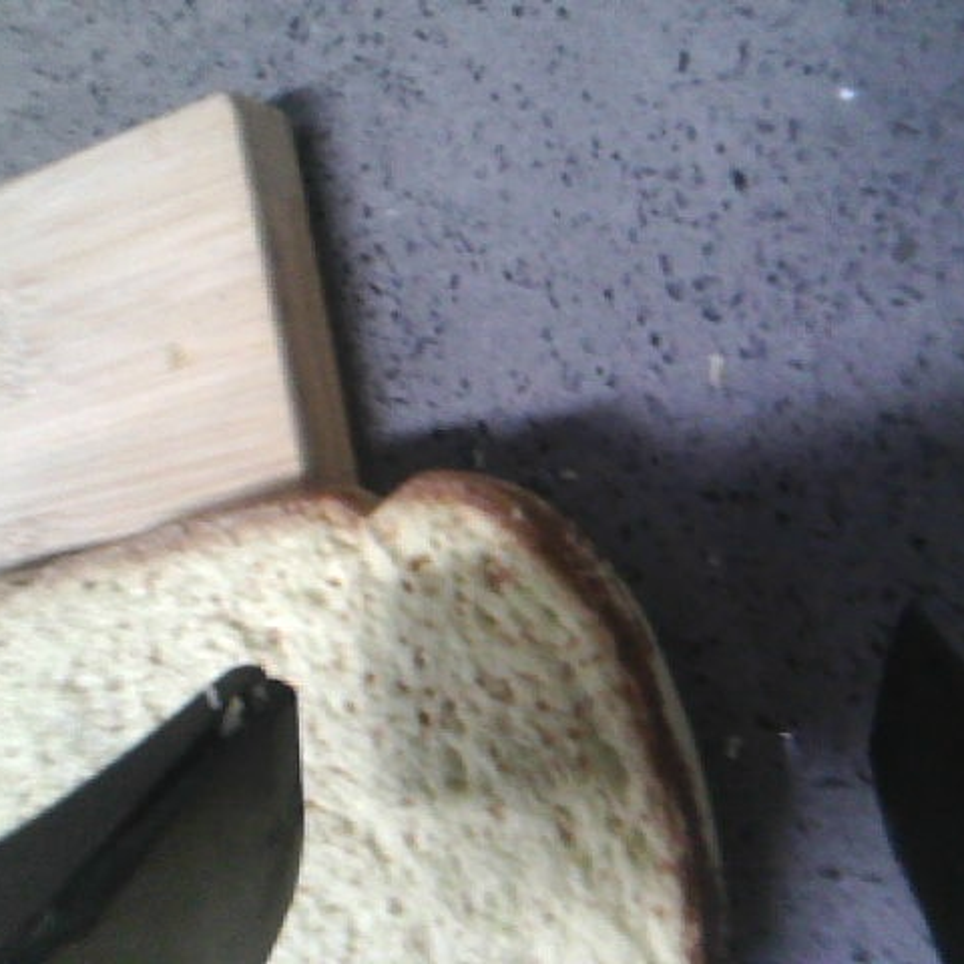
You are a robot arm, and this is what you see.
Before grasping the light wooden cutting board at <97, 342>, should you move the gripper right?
No

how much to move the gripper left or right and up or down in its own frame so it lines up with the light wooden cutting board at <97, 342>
It's 9.1 cm to the left and 2.6 cm up in the gripper's frame.

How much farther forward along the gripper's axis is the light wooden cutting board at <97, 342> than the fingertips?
Close to 8.4 cm.

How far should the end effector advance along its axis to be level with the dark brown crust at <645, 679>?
Approximately 2.0 cm.

